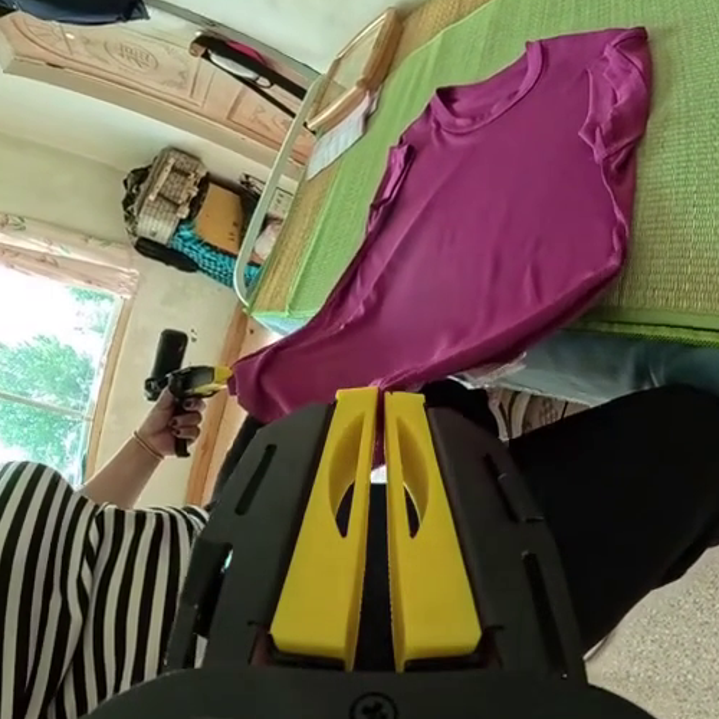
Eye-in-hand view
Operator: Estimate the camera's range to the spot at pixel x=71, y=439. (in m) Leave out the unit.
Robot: 2.51
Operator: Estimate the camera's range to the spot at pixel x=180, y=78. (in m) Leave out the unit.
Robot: 1.46
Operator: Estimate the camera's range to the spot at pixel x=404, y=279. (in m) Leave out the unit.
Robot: 0.52
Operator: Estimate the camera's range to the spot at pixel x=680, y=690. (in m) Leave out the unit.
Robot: 0.39
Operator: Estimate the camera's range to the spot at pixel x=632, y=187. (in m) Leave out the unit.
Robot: 0.28
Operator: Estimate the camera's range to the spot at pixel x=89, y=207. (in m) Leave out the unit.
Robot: 2.31
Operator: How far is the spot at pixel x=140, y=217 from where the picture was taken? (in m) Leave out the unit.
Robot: 2.00
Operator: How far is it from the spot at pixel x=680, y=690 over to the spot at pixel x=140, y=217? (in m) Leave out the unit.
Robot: 2.74
